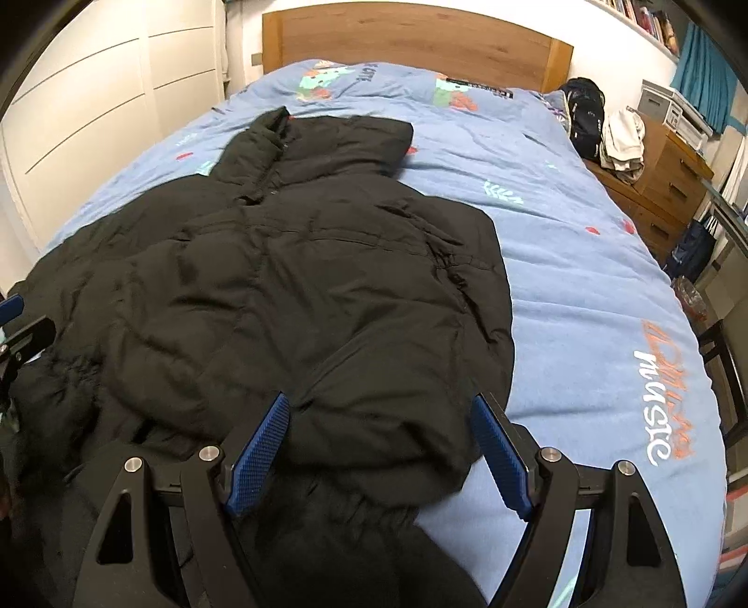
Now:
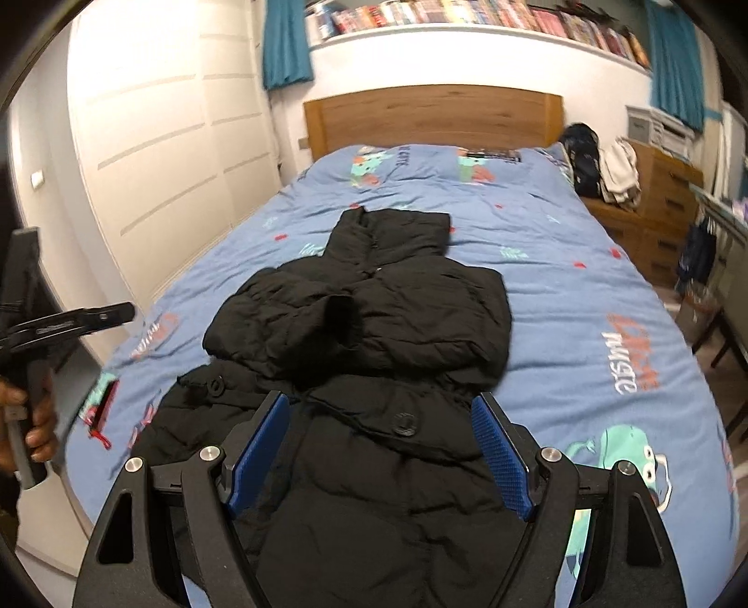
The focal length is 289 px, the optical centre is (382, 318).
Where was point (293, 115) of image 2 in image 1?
[251, 28]
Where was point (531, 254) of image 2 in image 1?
[528, 200]
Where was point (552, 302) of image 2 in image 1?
[566, 284]
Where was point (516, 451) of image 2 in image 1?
on the gripper
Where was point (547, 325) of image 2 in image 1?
[563, 328]
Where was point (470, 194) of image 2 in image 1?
[444, 118]
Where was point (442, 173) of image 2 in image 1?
[413, 94]
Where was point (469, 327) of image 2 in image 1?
[423, 364]
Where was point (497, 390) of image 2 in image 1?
[465, 478]
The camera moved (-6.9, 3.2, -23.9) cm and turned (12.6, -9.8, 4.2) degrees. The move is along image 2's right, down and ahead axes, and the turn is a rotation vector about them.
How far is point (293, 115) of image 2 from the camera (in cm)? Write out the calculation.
Same point in image 1: (251, 28)
Lens distortion: too large to triangulate
Depth ≈ 150.2 cm
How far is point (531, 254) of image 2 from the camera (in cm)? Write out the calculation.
Same point in image 1: (528, 200)
Lens distortion: too large to triangulate
Depth ≈ 62.9 cm
